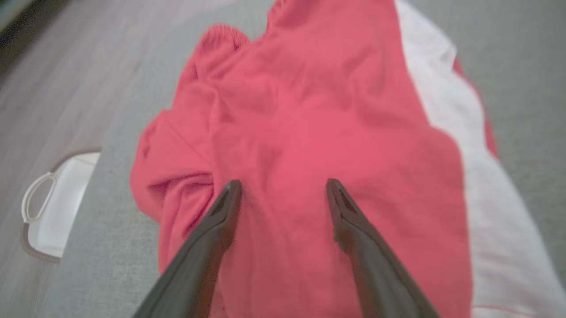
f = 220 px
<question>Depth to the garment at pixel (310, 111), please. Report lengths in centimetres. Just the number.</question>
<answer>14.3</answer>
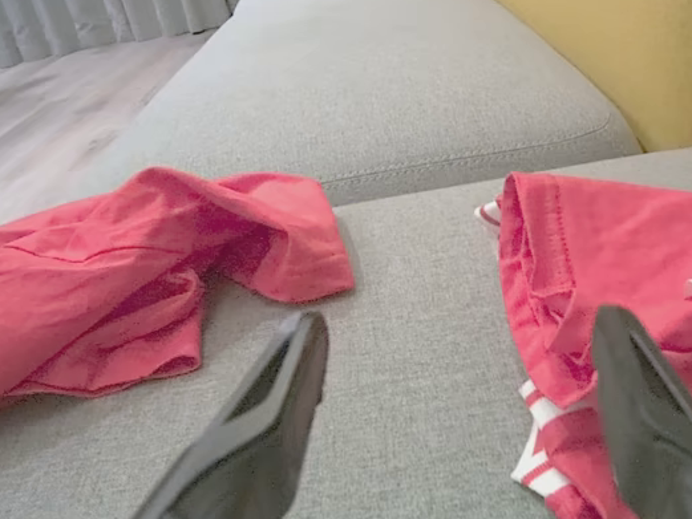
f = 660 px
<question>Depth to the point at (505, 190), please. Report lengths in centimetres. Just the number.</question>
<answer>26.1</answer>
